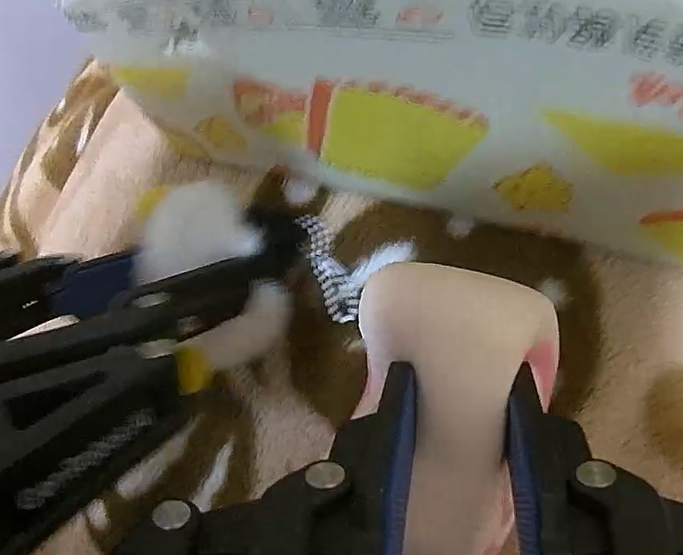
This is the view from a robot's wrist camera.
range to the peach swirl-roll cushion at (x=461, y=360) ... 0.108 m
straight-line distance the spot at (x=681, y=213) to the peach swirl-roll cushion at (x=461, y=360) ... 0.075 m
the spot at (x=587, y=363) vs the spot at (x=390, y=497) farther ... the spot at (x=587, y=363)
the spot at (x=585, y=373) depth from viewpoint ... 0.150 m
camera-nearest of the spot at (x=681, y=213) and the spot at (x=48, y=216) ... the spot at (x=681, y=213)
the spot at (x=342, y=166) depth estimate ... 0.181 m
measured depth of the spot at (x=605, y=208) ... 0.130 m
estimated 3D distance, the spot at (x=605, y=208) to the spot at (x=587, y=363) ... 0.053 m
